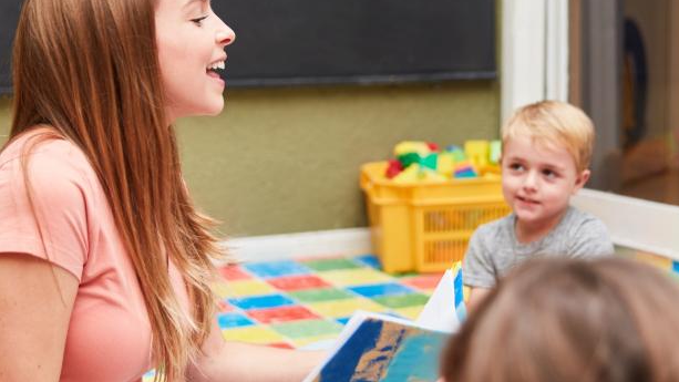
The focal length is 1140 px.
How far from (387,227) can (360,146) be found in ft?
1.35

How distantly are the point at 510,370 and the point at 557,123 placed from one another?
1.88 m

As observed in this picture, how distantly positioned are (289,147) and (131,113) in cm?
239

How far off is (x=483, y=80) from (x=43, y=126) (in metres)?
2.73

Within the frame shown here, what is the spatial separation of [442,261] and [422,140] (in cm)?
53

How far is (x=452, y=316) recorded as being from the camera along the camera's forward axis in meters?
1.38

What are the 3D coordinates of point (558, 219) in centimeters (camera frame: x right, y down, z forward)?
(49, 6, 252)

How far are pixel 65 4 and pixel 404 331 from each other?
0.61m

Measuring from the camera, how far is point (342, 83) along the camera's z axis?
3.75 meters

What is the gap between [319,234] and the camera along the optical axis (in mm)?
3851

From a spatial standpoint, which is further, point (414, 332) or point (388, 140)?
point (388, 140)

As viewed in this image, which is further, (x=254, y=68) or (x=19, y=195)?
(x=254, y=68)

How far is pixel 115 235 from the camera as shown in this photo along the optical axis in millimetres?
1357

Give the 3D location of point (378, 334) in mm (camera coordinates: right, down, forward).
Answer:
(35, 131, 1040)

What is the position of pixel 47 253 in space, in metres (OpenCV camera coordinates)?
(-0.31, 0.07, 1.23)

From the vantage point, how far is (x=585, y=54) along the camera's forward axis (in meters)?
3.72

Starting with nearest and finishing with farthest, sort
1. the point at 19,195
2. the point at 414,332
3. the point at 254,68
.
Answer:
the point at 414,332 < the point at 19,195 < the point at 254,68

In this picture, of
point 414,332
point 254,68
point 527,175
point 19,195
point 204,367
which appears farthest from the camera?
point 254,68

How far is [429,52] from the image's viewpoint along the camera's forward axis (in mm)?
3836

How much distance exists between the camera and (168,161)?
1459mm

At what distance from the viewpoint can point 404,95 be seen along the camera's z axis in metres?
3.87

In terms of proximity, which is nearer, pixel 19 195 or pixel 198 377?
pixel 19 195

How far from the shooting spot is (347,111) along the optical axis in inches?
150
